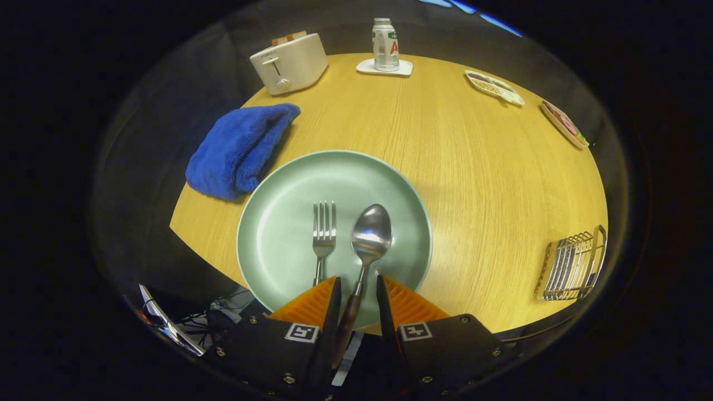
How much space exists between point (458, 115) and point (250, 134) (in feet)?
1.12

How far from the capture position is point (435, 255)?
0.17 meters

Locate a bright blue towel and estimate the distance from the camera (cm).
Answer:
[237,150], 19.1 cm

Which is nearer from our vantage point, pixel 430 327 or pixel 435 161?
pixel 430 327

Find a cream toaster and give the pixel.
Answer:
(290,62)

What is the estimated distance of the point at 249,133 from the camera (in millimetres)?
197

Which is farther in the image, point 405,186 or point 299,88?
point 299,88

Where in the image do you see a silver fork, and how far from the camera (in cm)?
(324,234), 19.0 cm

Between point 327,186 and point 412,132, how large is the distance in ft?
0.50

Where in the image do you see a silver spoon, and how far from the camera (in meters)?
[370,234], 0.174 meters

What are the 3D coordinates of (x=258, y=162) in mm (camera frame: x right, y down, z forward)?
(-145, -66, 215)

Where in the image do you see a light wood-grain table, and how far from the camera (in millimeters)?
[490,183], 191 millimeters

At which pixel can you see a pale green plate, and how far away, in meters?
[278,234], 0.201 meters

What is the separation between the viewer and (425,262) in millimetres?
145

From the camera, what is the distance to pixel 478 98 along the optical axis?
272 millimetres

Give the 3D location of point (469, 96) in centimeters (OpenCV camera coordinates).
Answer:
(24.5, -28.1, 27.6)

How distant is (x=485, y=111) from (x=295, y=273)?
0.46 m

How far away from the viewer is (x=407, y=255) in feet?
0.54

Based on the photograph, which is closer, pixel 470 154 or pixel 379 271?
pixel 379 271

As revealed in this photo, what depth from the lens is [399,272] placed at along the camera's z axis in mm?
158

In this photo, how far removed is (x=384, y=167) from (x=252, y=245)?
193mm

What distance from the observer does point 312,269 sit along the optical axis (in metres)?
0.18

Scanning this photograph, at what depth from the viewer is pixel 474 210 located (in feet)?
0.59
